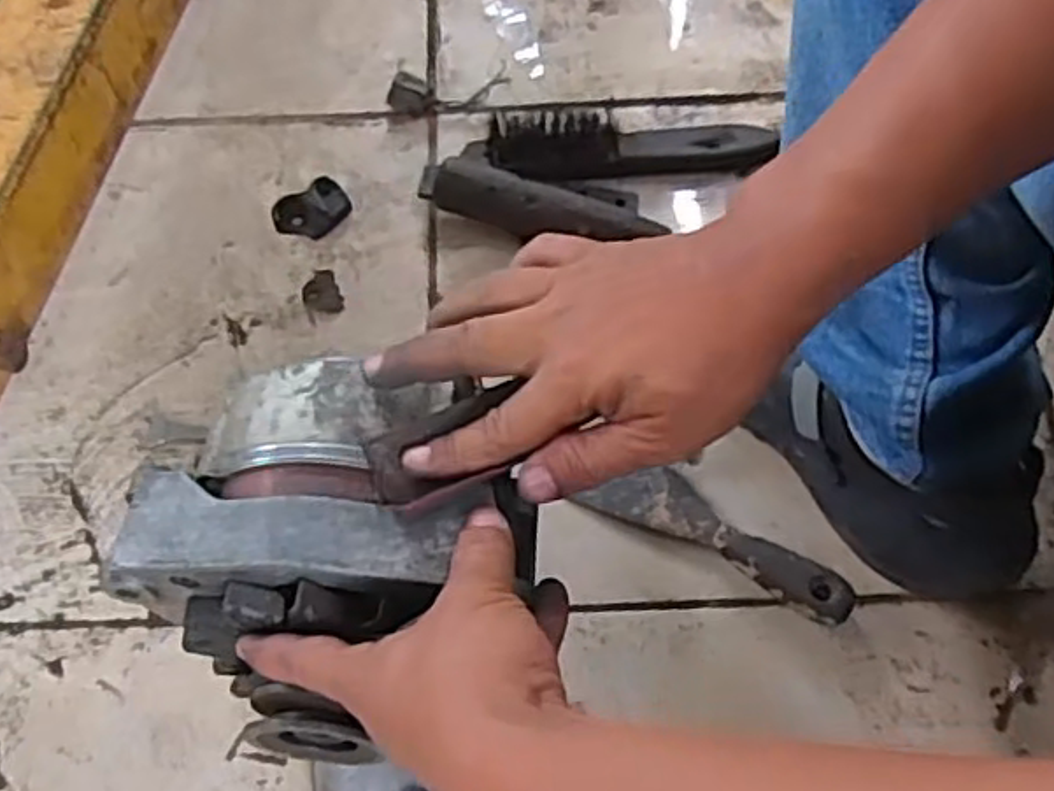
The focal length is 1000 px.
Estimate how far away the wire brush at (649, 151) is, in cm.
74.3
